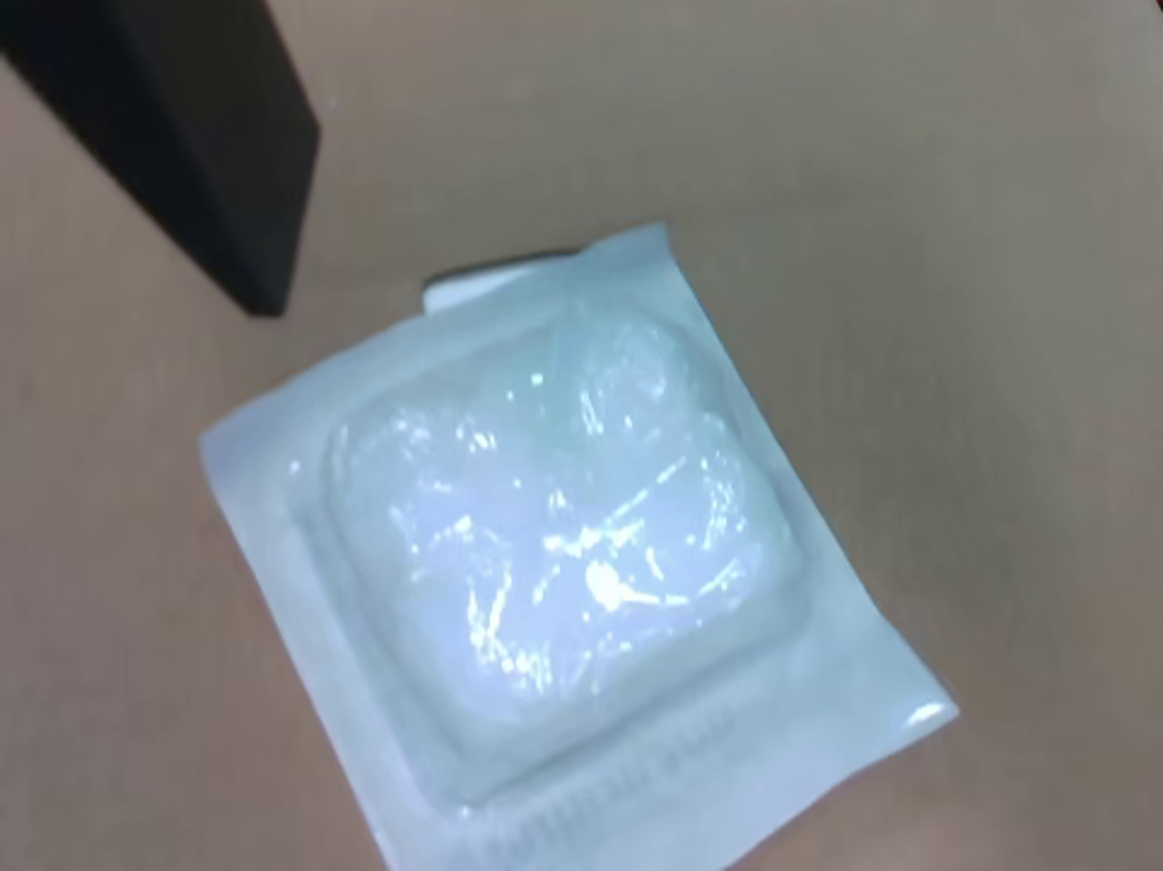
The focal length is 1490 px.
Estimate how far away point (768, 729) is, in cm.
20.3
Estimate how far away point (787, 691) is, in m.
0.20
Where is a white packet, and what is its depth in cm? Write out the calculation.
Pixel: (587, 640)
Opposite edges: (321, 715), (796, 478)
Size in the image = sqrt((796 - 321)**2 + (715 - 478)**2) = 531 px
Physical size ~ 7.2 cm
Distance from the camera = focal length * physical size / size in the image = 1490 * 7.2 / 531 = 20.2 cm
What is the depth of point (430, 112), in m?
0.23
